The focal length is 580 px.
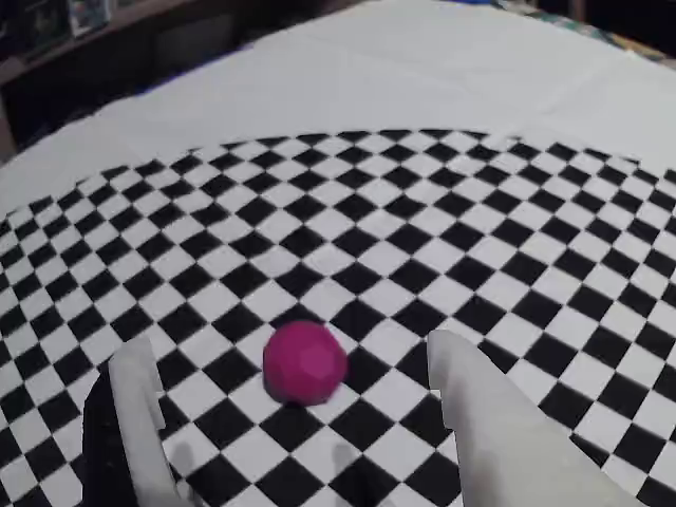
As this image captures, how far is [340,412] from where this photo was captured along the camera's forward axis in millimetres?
230

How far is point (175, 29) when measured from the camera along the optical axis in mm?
1239

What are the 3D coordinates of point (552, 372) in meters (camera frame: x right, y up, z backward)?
(0.076, -0.054, -0.241)

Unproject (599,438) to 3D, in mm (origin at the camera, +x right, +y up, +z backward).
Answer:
(91, -79, -212)

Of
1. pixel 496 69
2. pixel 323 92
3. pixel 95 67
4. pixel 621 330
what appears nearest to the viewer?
pixel 621 330

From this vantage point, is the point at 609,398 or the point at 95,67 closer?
the point at 609,398

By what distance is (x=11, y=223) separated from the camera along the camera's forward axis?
33.7cm

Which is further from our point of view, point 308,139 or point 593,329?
point 308,139

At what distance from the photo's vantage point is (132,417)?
8.4cm

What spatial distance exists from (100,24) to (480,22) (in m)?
0.662

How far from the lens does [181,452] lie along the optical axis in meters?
0.212

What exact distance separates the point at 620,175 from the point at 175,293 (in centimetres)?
28.8

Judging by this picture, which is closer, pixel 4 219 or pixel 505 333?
pixel 505 333

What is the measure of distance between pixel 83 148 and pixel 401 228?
27.6 cm

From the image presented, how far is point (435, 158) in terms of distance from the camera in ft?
1.221

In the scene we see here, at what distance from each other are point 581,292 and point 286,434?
159 millimetres

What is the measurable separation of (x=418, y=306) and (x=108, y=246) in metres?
0.187

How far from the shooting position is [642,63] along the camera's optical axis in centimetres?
51.9

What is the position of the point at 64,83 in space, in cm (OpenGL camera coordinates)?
(-71.0, 37.3, -107.1)

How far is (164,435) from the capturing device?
218 mm

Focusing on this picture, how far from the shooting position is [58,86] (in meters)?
1.026

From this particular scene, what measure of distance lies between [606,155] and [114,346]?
336mm

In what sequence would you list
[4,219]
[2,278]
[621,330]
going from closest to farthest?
[621,330] < [2,278] < [4,219]
